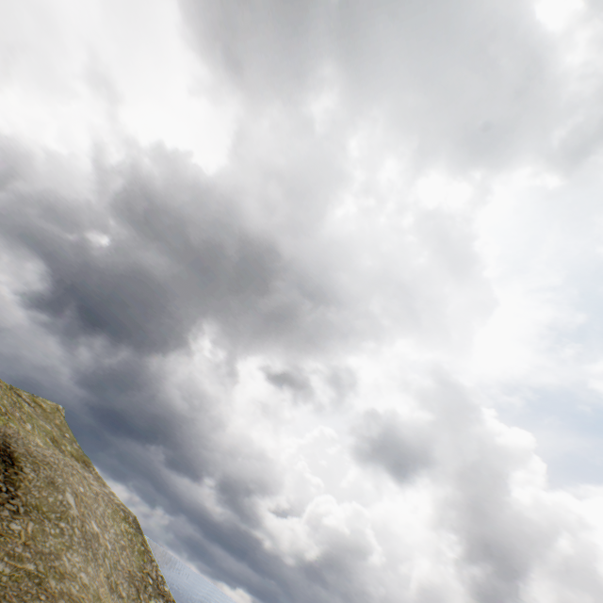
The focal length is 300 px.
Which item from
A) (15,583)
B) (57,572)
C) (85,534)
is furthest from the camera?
(85,534)

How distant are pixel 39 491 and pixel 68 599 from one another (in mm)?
10124

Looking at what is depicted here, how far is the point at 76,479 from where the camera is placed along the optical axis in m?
32.9

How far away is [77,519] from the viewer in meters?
27.6

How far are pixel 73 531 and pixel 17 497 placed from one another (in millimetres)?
5631

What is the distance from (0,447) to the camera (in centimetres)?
2739

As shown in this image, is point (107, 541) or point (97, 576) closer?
point (97, 576)

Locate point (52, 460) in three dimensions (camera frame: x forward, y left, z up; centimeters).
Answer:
(3056, 2526, -1609)

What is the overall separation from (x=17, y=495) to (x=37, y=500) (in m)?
1.87

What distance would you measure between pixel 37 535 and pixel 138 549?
21658mm

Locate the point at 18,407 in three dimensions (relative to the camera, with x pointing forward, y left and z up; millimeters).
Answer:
(40625, 38149, -14282)

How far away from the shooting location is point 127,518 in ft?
136

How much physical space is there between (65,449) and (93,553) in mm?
25504

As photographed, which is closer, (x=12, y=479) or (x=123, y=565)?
(x=12, y=479)

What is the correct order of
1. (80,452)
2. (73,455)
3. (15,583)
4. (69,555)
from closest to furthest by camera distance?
1. (15,583)
2. (69,555)
3. (73,455)
4. (80,452)

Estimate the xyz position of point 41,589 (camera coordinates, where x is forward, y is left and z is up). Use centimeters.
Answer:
(1850, 1593, -1766)

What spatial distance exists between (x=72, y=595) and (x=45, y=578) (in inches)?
94.2

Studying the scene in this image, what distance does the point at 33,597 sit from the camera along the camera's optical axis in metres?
17.7

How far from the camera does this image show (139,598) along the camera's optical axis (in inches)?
1251

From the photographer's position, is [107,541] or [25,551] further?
[107,541]

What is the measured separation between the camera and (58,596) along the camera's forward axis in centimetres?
1914

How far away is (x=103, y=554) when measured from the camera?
2916cm

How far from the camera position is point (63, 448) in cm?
4591
